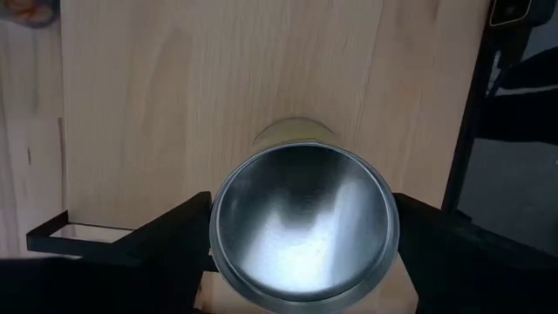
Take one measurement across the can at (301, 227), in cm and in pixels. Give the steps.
Real span ≈ 6.7 cm
Opposite edges: (231, 174), (377, 285)
Span in the image = √((377 - 231)² + (285 - 174)²) = 183 px
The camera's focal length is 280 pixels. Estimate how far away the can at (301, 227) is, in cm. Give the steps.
Distance = focal length · real span / span in the image = 280 · 6.7 / 183 = 10.3 cm
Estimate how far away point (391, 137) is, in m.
0.344
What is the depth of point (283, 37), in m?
0.177
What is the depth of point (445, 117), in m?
0.340
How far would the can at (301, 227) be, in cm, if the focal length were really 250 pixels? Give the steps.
Distance = focal length · real span / span in the image = 250 · 6.7 / 183 = 9.2 cm
